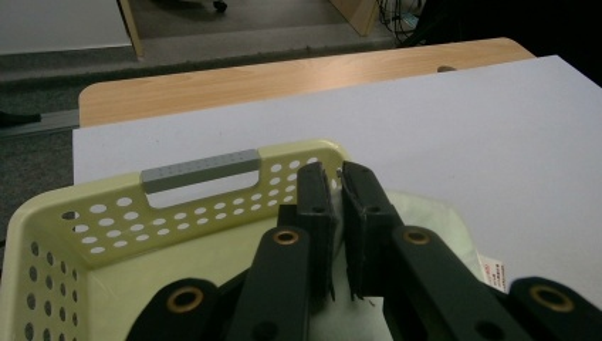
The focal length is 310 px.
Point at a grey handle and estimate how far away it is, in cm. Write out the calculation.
Location: (199, 171)
Edges: (142, 183), (260, 157)
Apparent span = sqrt((260 - 142)^2 + (183 - 157)^2) = 121 px
Physical span: about 7.8 cm
Distance from the camera = focal length * physical span / apparent span = 310 * 7.8 / 121 = 20.0 cm
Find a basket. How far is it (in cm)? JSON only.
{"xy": [85, 219], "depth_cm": 19.4}
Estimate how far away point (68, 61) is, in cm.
115.2
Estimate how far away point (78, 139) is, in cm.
30.0
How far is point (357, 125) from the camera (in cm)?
38.0
